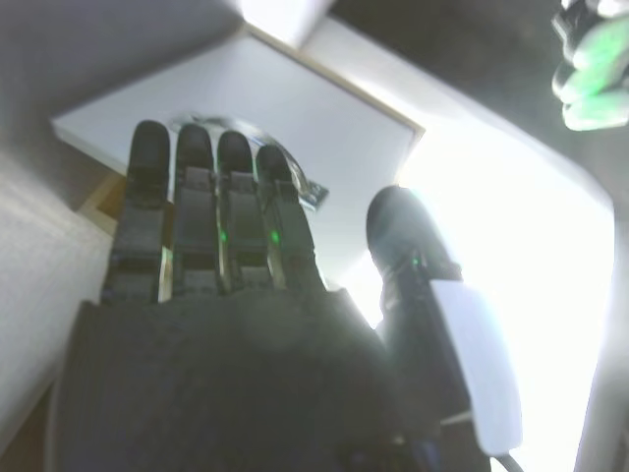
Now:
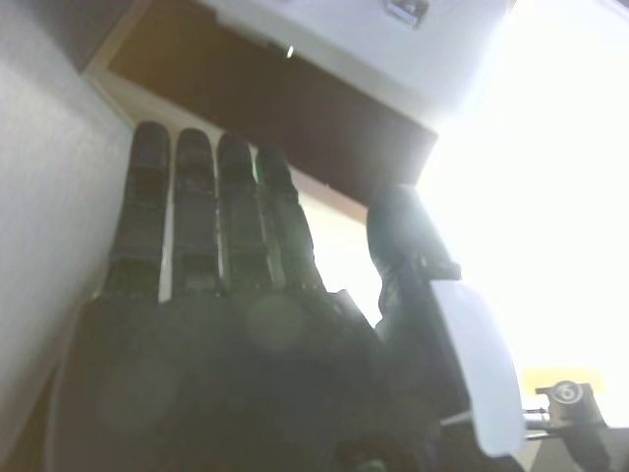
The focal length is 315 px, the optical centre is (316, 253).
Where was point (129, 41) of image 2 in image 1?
[118, 188]
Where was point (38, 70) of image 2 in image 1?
[47, 214]
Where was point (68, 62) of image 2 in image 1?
[70, 204]
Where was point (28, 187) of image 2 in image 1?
[24, 293]
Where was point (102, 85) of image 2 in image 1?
[94, 220]
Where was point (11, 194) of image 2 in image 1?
[10, 301]
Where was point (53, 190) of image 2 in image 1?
[42, 292]
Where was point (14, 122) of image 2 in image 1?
[23, 251]
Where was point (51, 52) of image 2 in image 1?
[59, 201]
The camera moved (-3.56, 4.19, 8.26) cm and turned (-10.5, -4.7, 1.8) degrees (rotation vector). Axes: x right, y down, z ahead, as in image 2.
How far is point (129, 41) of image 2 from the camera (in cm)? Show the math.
In image 1: (118, 188)
Lens distortion: too large to triangulate
Depth ≈ 22.1 cm
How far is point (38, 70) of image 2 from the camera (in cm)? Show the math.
In image 1: (47, 214)
Lens distortion: too large to triangulate
Depth ≈ 18.8 cm
